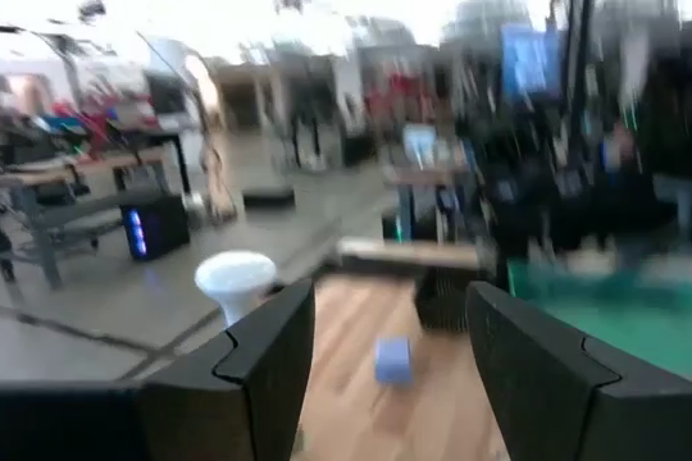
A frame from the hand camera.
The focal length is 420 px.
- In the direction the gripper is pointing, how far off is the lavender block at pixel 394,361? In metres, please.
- 0.336 metres
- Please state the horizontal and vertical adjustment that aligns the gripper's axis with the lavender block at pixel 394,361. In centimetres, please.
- Right 3.8 centimetres, then down 27.2 centimetres
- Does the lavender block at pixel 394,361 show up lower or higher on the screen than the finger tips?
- Lower
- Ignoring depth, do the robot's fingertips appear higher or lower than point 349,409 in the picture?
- Higher
